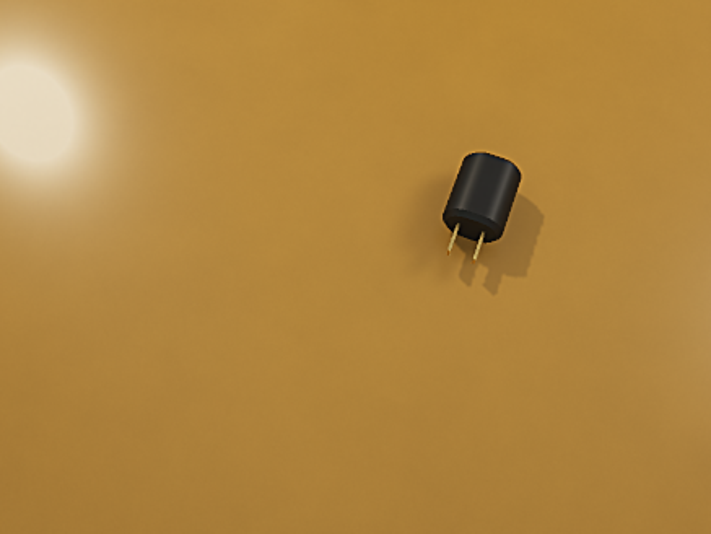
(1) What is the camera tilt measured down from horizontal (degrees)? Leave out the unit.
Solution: 66
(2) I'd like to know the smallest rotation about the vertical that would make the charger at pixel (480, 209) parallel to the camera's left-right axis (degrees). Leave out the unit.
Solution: 69
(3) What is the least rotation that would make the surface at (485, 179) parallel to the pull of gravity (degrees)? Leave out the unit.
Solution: 88
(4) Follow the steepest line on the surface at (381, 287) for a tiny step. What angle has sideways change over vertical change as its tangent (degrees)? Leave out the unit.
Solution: 90
